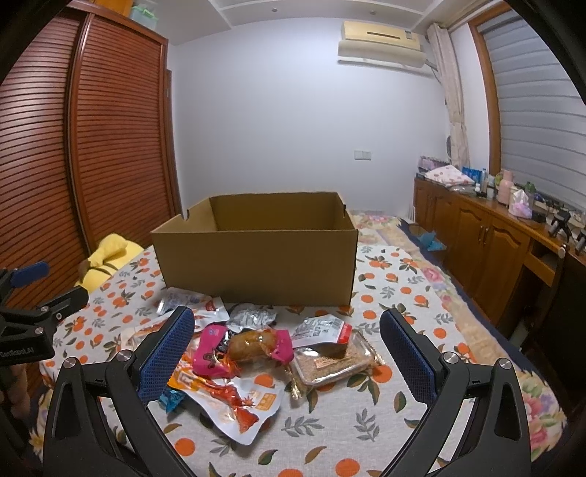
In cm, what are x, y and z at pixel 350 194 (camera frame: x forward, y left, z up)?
(219.8, -64.8, 49.5)

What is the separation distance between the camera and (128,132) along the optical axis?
836mm

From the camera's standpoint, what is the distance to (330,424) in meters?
0.159

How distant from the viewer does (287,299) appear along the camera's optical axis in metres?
0.327

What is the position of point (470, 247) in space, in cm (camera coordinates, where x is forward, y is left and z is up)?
(117.2, -126.6, -3.3)

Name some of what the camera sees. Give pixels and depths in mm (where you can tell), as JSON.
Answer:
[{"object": "pink-wrapped bun", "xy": [253, 345], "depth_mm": 225}, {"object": "open cardboard box", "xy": [256, 264], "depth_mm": 304}, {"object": "wooden cabinet", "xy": [487, 250]}]

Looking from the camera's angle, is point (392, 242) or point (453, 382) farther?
point (392, 242)

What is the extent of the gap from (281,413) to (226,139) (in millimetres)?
2311

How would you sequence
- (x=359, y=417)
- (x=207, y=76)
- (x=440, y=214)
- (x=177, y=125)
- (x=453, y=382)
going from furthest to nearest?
1. (x=177, y=125)
2. (x=207, y=76)
3. (x=440, y=214)
4. (x=359, y=417)
5. (x=453, y=382)

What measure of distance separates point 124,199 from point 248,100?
1.592 m

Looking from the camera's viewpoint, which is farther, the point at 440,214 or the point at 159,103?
the point at 440,214

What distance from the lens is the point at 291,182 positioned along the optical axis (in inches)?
86.41

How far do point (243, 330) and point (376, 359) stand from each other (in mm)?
165

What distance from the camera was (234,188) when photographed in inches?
88.79

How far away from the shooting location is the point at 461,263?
1.290m

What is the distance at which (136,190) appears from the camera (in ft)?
3.203

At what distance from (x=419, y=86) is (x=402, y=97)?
0.910 ft

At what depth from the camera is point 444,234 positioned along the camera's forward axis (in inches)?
60.75
